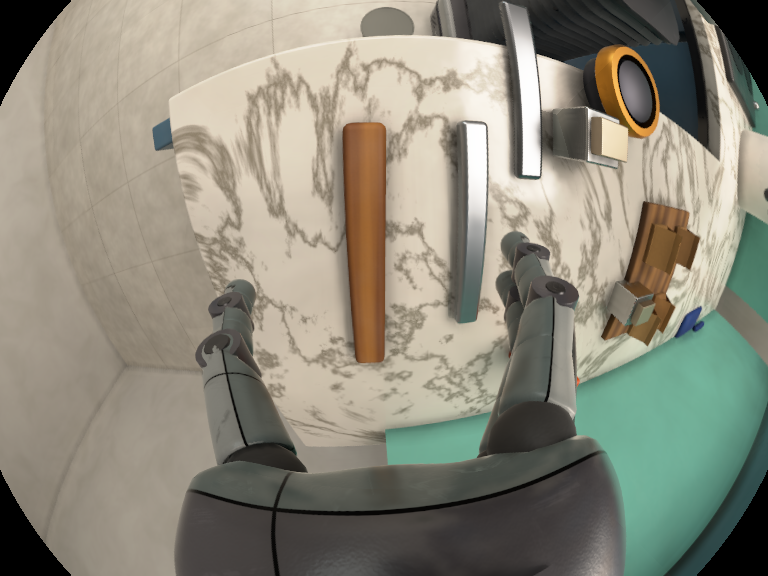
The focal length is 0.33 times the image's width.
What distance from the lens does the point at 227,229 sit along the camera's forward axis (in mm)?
252

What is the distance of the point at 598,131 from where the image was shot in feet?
0.488

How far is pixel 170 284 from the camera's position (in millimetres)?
1270

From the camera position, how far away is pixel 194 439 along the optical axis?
3.726 feet

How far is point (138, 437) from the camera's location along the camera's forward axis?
3.373 feet

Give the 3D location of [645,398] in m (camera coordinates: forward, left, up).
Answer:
(0.366, -0.676, -0.286)

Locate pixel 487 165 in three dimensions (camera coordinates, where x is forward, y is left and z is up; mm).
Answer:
(218, -102, 121)

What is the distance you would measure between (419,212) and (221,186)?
22.1 cm

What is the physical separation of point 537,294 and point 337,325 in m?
0.285

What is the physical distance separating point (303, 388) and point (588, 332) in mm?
540

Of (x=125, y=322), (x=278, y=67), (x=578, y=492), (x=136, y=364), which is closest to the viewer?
(x=578, y=492)

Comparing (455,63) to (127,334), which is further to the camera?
(127,334)

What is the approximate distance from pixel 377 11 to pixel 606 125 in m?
1.018

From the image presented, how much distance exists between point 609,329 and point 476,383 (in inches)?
12.00

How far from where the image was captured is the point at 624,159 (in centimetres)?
15.6

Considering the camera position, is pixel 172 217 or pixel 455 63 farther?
pixel 172 217

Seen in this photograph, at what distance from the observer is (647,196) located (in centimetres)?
24.5

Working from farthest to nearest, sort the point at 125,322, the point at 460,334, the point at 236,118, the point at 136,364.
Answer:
the point at 136,364 → the point at 125,322 → the point at 460,334 → the point at 236,118

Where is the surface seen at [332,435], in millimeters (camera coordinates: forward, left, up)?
(481, 111, -318)

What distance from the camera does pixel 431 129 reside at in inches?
8.51

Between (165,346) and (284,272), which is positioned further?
(165,346)

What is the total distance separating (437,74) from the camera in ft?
0.609

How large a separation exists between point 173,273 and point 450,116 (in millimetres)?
1735
